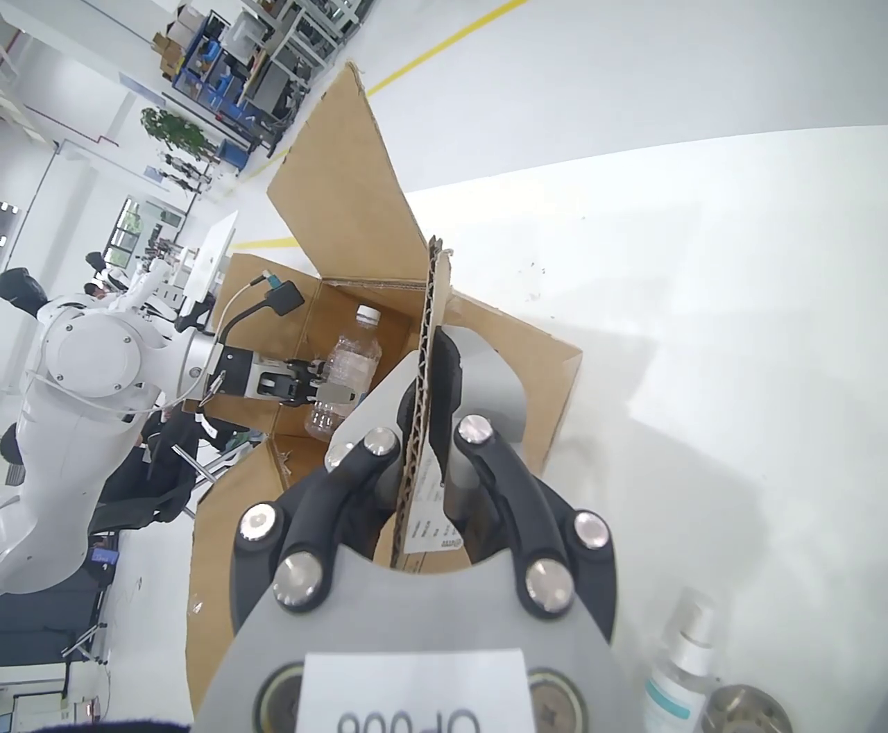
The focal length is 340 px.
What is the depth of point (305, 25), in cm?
391.4
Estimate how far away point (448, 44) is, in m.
2.10
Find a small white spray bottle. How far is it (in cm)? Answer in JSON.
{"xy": [676, 688], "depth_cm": 21.9}
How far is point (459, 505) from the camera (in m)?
0.09
